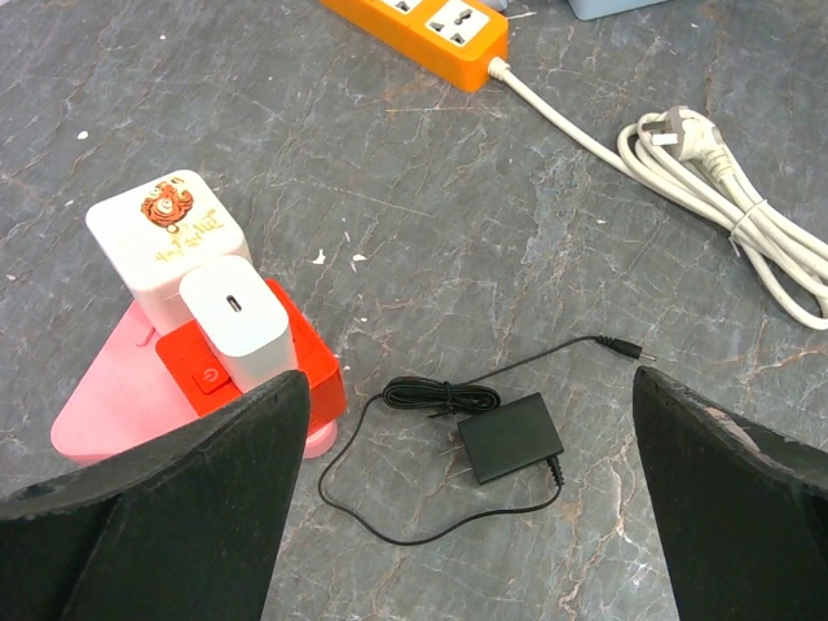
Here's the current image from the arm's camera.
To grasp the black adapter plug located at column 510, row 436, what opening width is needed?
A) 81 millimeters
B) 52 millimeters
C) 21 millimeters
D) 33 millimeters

D) 33 millimeters

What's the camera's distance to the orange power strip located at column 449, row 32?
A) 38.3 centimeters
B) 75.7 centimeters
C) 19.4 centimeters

A) 38.3 centimeters

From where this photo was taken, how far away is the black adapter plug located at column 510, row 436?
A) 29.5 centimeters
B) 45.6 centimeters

A) 29.5 centimeters

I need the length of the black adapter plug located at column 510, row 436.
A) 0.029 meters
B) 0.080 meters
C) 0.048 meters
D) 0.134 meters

C) 0.048 meters

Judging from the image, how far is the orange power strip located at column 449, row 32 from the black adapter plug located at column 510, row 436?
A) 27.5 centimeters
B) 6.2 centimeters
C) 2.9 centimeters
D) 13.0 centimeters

A) 27.5 centimeters

